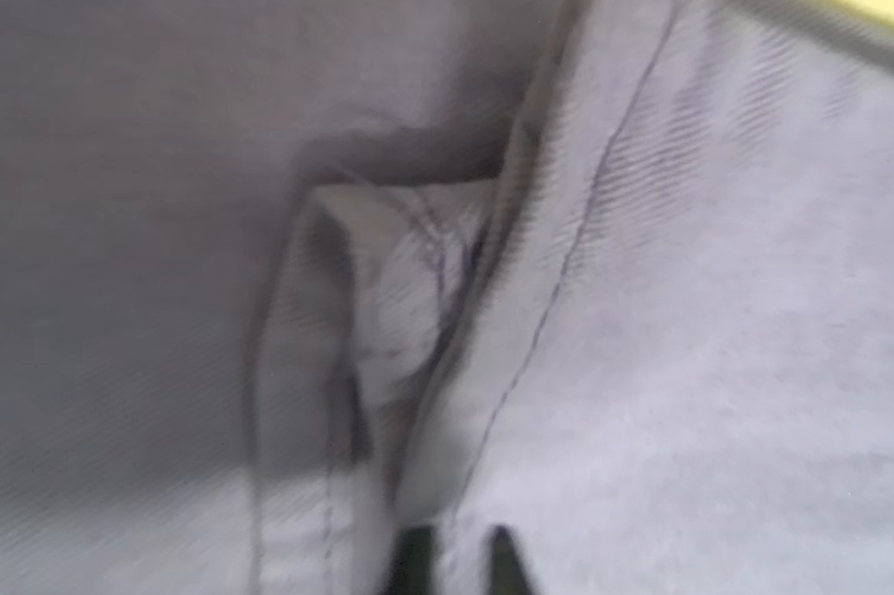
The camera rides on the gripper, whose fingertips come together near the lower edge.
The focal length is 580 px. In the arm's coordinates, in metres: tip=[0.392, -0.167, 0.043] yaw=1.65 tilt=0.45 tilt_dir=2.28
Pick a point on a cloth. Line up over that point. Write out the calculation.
Cloth: pixel (827, 360)
Where the gripper would land: (445, 514)
Gap right in the image ≈ 0.089 m
Gap up in the image ≈ 0.016 m
Image right, in the arm's axes = (cos(yaw), sin(yaw)) = (cos(1.65), sin(1.65)) = (-0.079, 0.997)
Image up, in the arm's axes = (-sin(yaw), cos(yaw)) = (-0.997, -0.079)
Move = gap right × image right + gap up × image up = 0.089 × (-0.079, 0.997) + 0.016 × (-0.997, -0.079) = (-0.023, 0.087) m
Target = tip + move = (0.392, -0.167) + (-0.023, 0.087) = (0.369, -0.080) m
Length of the move = √((-0.023)² + 0.087²) = 0.090 m
Lined up to begin with (within 0.02 m)? 0.090 ≥ 0.02, so no
